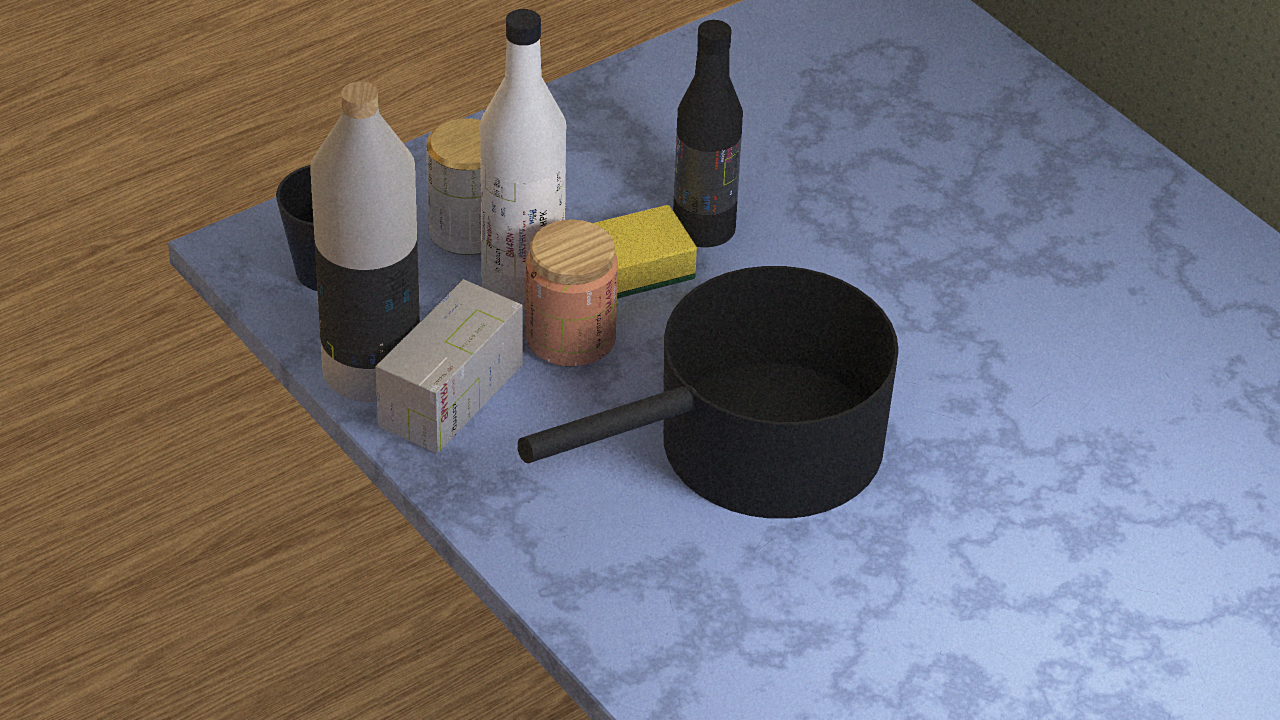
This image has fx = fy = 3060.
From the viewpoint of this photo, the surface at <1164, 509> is 8.6 ft away.
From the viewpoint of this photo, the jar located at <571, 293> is 8.8 ft away.
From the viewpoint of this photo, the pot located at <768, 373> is 9.0 ft away.
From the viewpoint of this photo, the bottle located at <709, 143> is 9.1 ft away.
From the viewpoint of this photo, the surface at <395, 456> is 8.7 ft away.
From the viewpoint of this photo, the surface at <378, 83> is 14.6 ft away.
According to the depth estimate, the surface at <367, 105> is 8.3 ft from the camera.
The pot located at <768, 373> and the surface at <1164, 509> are 1.2 ft apart.
